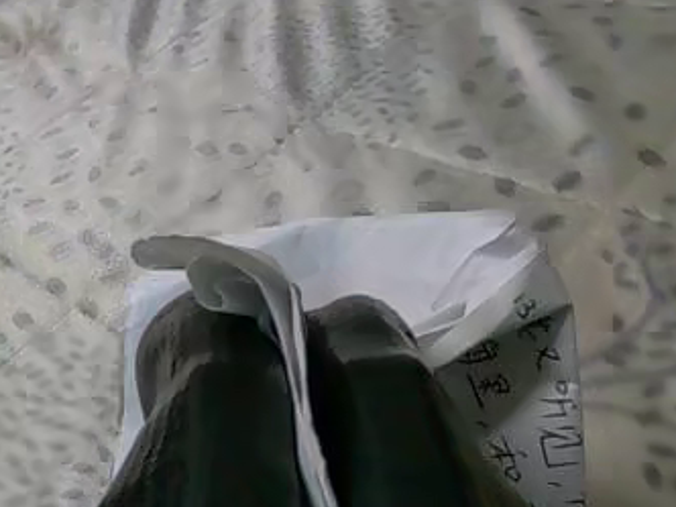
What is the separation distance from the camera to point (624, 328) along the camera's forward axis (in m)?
0.194

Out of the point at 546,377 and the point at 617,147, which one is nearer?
the point at 546,377

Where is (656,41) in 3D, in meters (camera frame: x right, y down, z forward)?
(0.097, -0.065, 0.278)

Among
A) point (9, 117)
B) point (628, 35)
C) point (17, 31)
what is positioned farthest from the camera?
point (17, 31)

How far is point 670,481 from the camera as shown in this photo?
0.162m

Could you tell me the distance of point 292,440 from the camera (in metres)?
0.065

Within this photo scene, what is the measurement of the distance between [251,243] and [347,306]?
3.2cm

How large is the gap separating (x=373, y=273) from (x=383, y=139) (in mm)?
158

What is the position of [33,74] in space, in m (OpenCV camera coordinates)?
(-0.139, -0.082, 0.369)

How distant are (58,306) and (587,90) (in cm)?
17.1

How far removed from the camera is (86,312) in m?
0.235

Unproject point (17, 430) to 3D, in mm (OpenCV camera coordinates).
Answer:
(-83, 46, 204)

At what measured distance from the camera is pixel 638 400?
0.581 ft

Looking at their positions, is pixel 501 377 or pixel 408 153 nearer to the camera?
pixel 501 377

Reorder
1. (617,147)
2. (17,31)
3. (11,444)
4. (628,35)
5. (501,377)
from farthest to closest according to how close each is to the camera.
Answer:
(17,31), (628,35), (617,147), (11,444), (501,377)

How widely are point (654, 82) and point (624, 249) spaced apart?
0.241 feet

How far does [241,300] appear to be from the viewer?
85mm

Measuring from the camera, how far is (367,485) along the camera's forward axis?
62 mm

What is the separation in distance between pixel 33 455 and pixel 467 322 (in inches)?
5.18

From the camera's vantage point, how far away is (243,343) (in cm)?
7.4

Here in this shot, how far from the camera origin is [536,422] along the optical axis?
0.129 meters

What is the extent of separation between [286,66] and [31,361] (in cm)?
15.3

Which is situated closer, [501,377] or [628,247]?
[501,377]
